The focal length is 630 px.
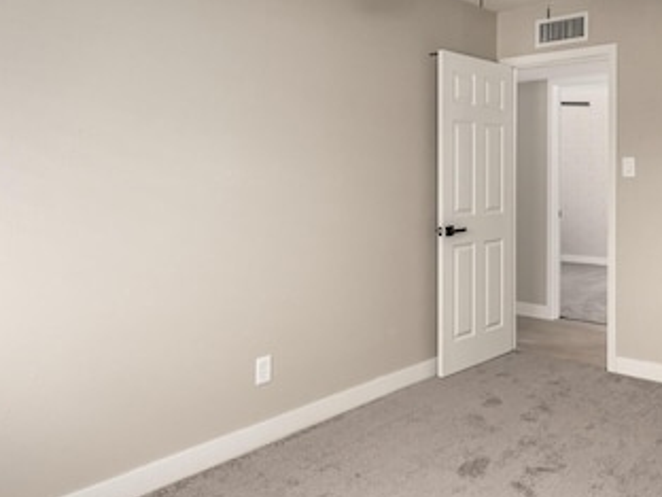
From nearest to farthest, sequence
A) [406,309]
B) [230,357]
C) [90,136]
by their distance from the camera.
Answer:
[90,136] < [230,357] < [406,309]

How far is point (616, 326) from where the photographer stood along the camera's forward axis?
392 centimetres

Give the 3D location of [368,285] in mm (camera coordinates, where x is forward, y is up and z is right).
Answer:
(3762, -207, 235)

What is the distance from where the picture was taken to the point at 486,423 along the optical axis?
3.33m

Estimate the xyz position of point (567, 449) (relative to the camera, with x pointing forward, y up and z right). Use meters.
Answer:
(2.95, -0.95, 1.13)

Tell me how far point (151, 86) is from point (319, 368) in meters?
1.67

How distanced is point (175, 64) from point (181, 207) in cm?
62

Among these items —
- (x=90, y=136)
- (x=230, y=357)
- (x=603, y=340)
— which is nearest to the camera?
(x=90, y=136)

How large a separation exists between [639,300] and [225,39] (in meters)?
2.88

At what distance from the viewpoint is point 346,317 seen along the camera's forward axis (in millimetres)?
3666

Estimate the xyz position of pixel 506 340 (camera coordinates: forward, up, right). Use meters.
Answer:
(4.55, -0.67, 1.28)

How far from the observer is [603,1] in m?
3.76

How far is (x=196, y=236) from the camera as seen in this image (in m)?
3.01

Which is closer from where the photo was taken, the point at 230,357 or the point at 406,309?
the point at 230,357

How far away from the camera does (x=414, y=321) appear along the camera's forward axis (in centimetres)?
405

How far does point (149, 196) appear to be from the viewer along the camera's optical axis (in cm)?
285

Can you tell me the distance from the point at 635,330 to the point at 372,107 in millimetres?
2182

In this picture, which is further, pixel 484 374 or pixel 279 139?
pixel 484 374

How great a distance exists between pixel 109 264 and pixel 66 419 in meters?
0.59

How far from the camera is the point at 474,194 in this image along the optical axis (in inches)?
163

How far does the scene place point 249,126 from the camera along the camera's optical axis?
3.13 metres

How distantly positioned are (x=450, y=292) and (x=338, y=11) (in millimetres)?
1858

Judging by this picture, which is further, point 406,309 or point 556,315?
point 556,315
